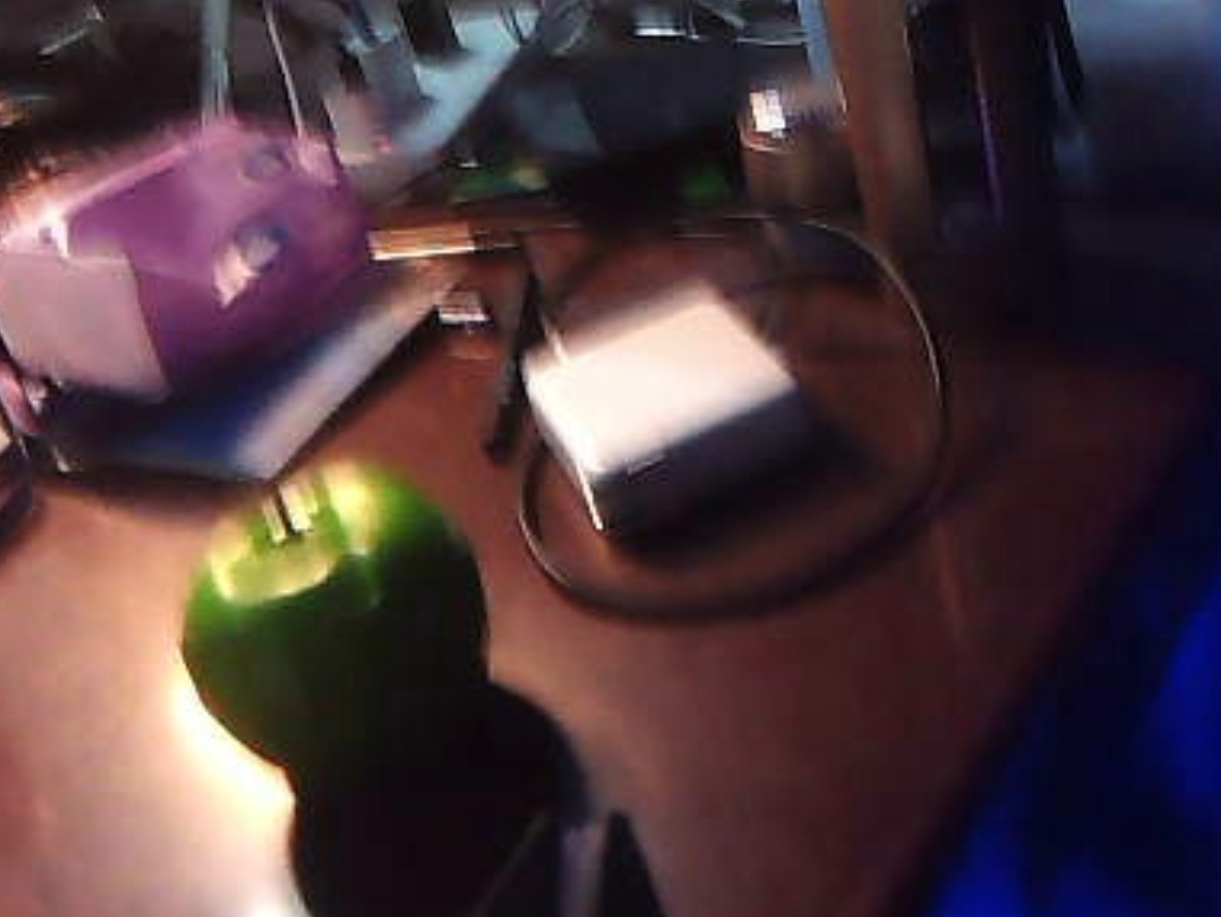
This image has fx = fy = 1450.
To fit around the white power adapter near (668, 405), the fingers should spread 3.3 inches.
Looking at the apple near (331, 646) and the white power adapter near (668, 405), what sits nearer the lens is the apple.
